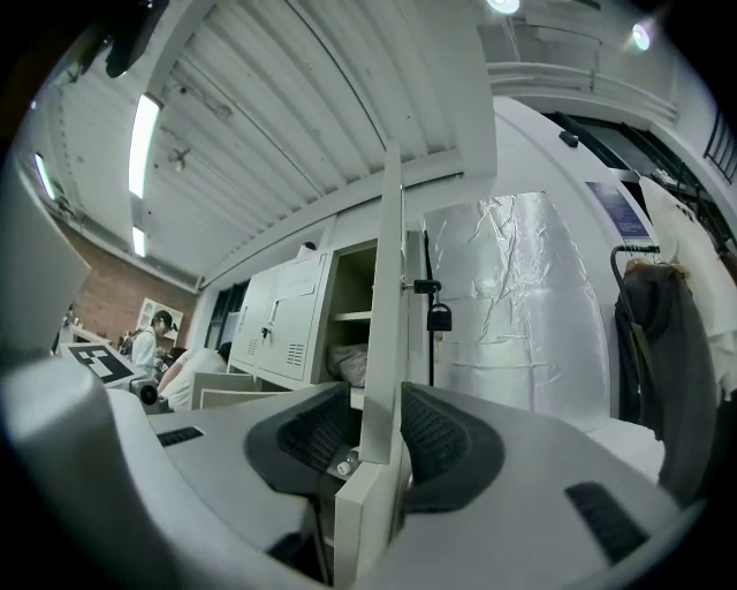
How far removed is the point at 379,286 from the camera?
14.0 cm

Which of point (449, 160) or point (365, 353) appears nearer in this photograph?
point (365, 353)

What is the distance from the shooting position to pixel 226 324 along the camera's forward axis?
2669 millimetres

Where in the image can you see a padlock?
[440, 315]

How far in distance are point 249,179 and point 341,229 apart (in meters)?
1.12

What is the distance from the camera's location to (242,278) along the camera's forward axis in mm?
2746

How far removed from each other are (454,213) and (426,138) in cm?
104.9

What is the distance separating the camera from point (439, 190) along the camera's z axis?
1.10 m

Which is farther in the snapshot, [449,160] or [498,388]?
[449,160]

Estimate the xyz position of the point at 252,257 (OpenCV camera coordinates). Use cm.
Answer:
(-169.6, -56.2, 222.5)

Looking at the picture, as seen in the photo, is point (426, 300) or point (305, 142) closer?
point (426, 300)

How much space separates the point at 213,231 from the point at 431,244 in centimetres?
303.9

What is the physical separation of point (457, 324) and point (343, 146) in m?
1.50

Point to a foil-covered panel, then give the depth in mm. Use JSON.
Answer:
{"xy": [517, 300], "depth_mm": 330}

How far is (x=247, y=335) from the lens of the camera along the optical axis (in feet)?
2.22

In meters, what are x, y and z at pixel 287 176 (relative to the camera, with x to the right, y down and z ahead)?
(-0.770, -1.114, 1.354)

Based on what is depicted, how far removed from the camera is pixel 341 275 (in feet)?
2.00

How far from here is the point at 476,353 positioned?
339mm

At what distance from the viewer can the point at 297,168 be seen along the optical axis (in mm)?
1281
